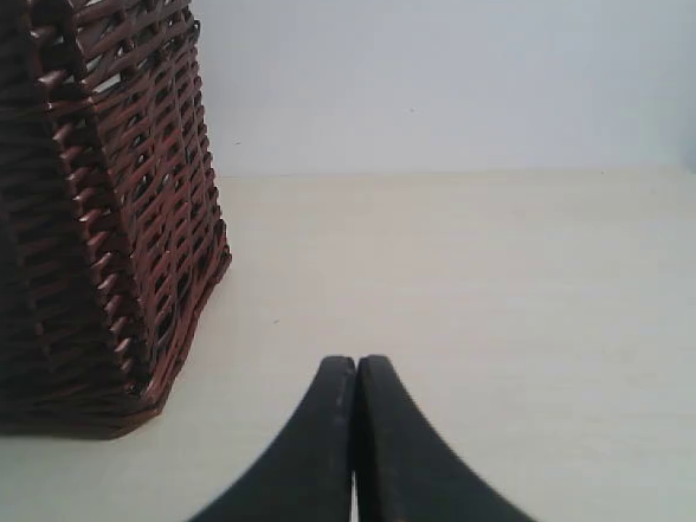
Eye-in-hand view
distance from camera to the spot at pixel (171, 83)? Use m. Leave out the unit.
0.367

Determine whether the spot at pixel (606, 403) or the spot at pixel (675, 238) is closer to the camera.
spot at pixel (606, 403)

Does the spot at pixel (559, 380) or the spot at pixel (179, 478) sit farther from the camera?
spot at pixel (559, 380)

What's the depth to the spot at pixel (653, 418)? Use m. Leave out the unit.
0.359

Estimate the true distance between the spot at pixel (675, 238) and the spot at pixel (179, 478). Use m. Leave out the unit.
0.476

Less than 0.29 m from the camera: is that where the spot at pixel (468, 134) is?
no

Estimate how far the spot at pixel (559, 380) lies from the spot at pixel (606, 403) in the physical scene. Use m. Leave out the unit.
0.031

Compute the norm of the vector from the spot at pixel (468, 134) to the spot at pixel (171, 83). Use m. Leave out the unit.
0.420

